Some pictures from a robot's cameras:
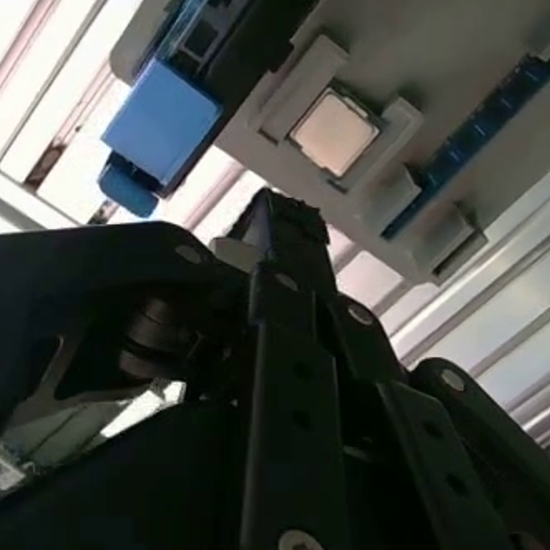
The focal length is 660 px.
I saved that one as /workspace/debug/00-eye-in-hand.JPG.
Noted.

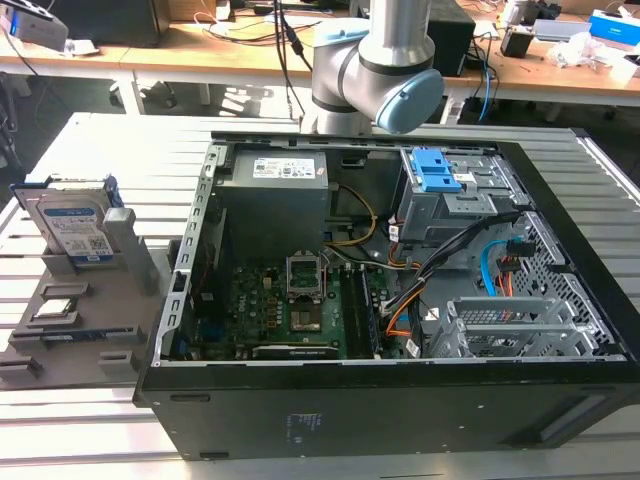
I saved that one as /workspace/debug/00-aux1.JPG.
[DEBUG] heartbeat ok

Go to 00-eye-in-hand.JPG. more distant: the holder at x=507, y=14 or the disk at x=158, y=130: the holder
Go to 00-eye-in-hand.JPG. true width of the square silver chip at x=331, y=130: 32 mm
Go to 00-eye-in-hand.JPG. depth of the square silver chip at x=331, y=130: 314 mm
